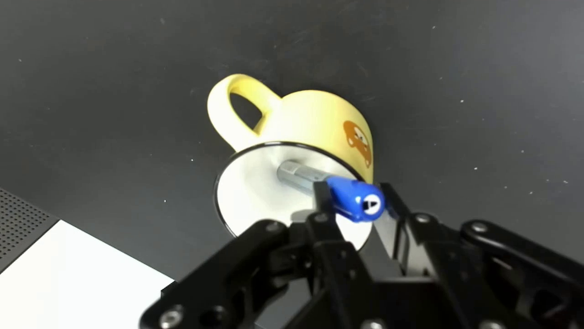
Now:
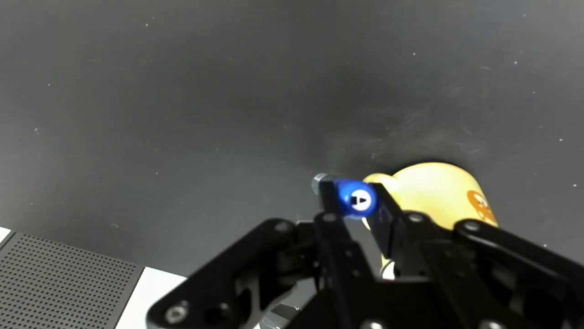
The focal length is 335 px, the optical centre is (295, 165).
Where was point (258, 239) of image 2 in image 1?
on the gripper
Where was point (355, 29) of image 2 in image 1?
out of view
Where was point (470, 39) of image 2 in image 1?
out of view
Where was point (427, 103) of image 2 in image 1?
[317, 19]
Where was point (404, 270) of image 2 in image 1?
on the gripper
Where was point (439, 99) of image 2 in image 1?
[330, 16]
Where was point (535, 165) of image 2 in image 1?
[433, 132]
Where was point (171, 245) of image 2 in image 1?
[46, 165]
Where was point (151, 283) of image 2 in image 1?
[62, 237]
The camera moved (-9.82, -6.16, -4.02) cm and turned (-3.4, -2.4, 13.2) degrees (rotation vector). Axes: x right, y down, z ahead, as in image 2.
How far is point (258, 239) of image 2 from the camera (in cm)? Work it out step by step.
Same point in image 1: it moves with the camera, so can't triangulate
Estimated depth ≈ 11.2 cm
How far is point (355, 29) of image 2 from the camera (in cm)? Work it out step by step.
Same point in image 1: out of view, so can't triangulate
Estimated depth ≈ 21.8 cm
